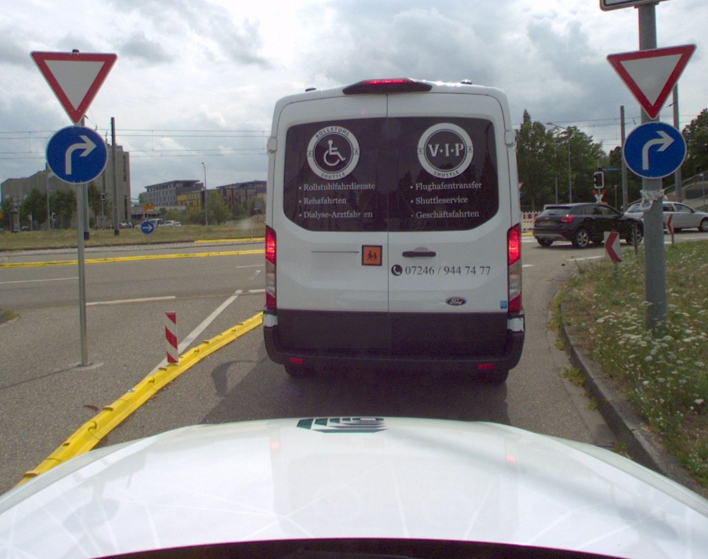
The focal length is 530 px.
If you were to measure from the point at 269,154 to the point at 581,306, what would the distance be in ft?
16.0

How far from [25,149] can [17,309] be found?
4.36 metres

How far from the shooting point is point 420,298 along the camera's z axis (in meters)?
3.95

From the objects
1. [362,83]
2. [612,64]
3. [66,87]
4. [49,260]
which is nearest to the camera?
[362,83]

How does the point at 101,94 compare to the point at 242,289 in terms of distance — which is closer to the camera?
the point at 101,94

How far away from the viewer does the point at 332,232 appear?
4026 mm

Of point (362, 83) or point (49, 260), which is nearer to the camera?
point (362, 83)

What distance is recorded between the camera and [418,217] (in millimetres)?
3896

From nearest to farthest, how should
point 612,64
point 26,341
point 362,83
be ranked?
1. point 362,83
2. point 612,64
3. point 26,341

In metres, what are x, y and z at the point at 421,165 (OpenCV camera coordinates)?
(0.49, -0.84, 3.88)

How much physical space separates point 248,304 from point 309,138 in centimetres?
521

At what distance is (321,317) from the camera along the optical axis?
4100 millimetres

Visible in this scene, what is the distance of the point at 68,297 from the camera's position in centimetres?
1015

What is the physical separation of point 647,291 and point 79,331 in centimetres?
807

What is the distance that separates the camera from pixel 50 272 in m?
14.2

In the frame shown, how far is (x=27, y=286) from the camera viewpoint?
11.7 m

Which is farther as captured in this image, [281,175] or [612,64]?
[612,64]

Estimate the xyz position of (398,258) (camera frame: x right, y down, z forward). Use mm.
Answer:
(322, -166, 3979)

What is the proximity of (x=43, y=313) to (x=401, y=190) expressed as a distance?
7.11 m

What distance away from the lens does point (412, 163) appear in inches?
155

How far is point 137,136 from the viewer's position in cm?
548

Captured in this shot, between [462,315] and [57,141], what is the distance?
4.35 metres

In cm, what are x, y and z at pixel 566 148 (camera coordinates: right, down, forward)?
(2318, -1431, 5802)
